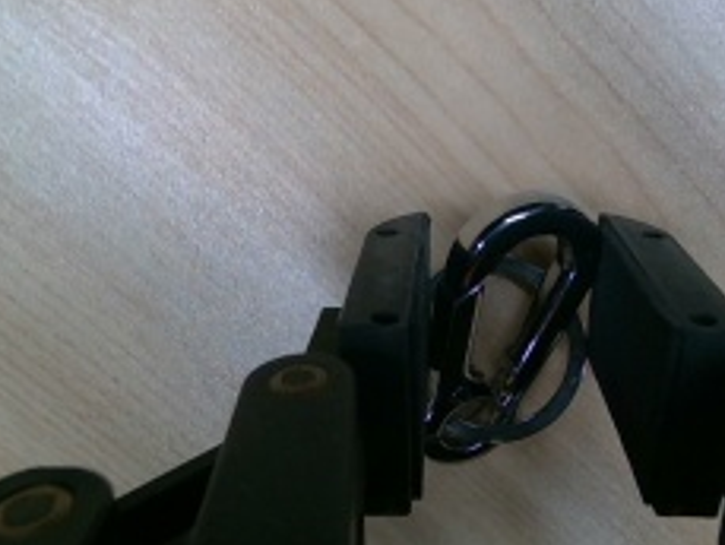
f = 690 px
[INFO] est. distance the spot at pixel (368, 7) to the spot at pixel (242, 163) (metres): 0.031
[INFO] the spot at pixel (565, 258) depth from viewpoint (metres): 0.091
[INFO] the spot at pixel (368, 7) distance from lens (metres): 0.105
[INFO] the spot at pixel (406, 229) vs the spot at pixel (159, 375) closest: spot at pixel (406, 229)
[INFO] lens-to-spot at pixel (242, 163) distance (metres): 0.113
